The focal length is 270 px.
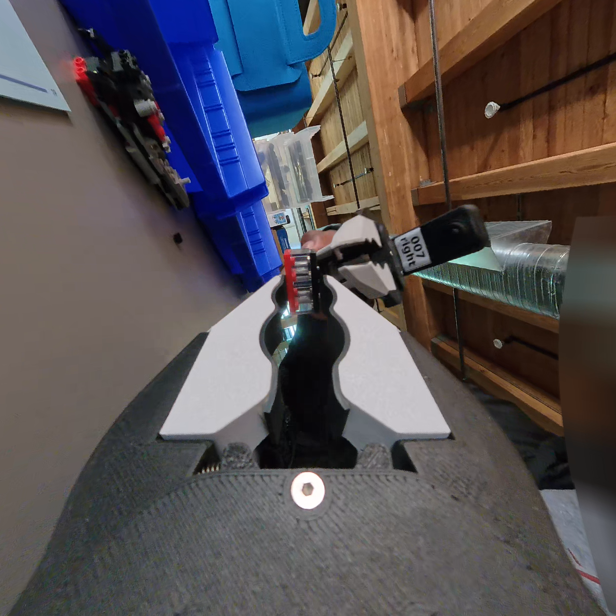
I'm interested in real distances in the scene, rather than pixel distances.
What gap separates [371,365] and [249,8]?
2.186ft

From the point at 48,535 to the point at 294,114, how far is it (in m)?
0.708

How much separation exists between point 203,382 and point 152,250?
5.81 inches

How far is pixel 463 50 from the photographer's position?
8.015 feet

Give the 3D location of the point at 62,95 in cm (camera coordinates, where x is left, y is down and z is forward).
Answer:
(11.9, -10.2, 13.0)

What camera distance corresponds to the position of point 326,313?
0.132m

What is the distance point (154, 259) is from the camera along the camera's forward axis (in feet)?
0.606

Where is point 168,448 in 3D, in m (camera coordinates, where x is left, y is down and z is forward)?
(0.032, 0.032, 0.061)

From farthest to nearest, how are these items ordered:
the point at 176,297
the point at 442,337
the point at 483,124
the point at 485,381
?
the point at 442,337, the point at 485,381, the point at 483,124, the point at 176,297

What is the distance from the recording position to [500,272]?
199.0 cm

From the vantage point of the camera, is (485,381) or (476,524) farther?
(485,381)

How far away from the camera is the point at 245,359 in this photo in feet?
0.276

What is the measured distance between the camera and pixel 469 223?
249 mm

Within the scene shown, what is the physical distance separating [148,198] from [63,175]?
102 millimetres

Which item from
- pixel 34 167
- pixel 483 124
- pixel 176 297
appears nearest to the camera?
pixel 34 167

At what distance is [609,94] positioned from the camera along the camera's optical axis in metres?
1.856

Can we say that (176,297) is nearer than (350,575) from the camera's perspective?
No

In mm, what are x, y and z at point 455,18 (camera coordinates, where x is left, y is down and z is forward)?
(-1487, -2928, 2749)

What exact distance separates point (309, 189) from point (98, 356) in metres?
1.895

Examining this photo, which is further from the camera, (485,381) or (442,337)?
(442,337)

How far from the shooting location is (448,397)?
0.072 metres

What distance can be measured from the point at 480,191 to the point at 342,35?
4.342m

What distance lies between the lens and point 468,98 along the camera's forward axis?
2.877 meters
